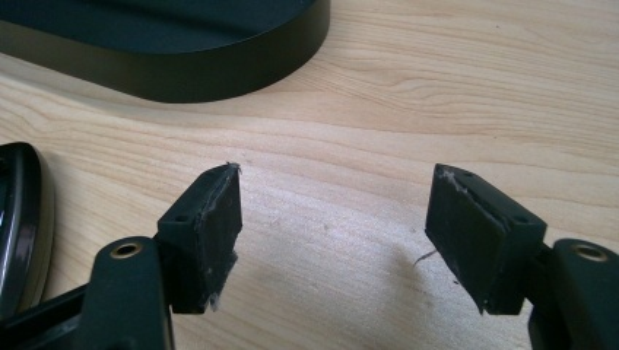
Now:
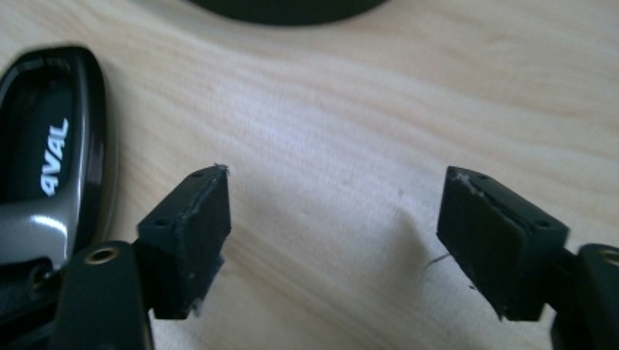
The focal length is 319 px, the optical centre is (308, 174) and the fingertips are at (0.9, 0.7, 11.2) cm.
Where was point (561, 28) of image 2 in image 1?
[454, 65]
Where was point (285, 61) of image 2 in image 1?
[214, 129]
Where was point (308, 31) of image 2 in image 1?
[232, 100]
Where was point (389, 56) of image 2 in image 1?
[306, 110]
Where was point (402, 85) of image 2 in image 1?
[320, 132]
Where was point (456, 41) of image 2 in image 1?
[364, 88]
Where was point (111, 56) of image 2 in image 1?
[55, 148]
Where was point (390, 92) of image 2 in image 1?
[311, 140]
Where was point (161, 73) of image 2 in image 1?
[101, 156]
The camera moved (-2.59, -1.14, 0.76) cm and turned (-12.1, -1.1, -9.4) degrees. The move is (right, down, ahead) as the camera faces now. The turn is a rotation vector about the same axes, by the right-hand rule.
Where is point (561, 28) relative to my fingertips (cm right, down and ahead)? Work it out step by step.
Match in image 1: (454, 65)
Lens distortion: small
Without the rotation = (454, 65) rotated by (12.1, 1.1, 9.4) degrees = (499, 11)
Shift in x = 499 - 561 = -62 px
Pixels from centre = 499 - 308 = 191 px
Depth = (focal length * move right - pixels from centre * move ahead) / shift = (319 * (-2.59) - 191 * 0.76) / (-62) = (-826.21 - 145.16) / (-62) = -971.37 / (-62) = 15.7 cm
Right of the camera: about 12.6 cm
Down from the camera: about -7.3 cm
From the fingertips = (right, down, depth) - fingertips = (12.6, -7.3, 15.7) - (0.9, 0.7, 11.2) = (11.7, -8.0, 4.5) cm
If I closed now, would that point be between the fingertips? no
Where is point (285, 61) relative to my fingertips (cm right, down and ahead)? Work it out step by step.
Match in image 1: (214, 129)
Lens distortion: small
Without the rotation = (214, 129) rotated by (12.1, 1.1, 9.4) degrees = (230, 42)
Shift in x = 230 - 285 = -55 px
Pixels from centre = 230 - 308 = -78 px
Depth = (focal length * move right - pixels from centre * move ahead) / shift = (319 * (-2.59) - (-78) * 0.76) / (-55) = (-826.21 - (-59.28)) / (-55) = -766.93 / (-55) = 13.9 cm
Right of the camera = (x - centre x) * depth / focal length = (285 - 308) * 13.9 / 319 = -1.0 cm
Down from the camera = (y - centre y) * depth / focal length = (61 - 174) * 13.9 / 319 = -4.9 cm
From the fingertips = (right, down, depth) - fingertips = (-1.0, -4.9, 13.9) - (0.9, 0.7, 11.2) = (-1.9, -5.6, 2.7) cm
If I closed now, would that point be between the fingertips? no
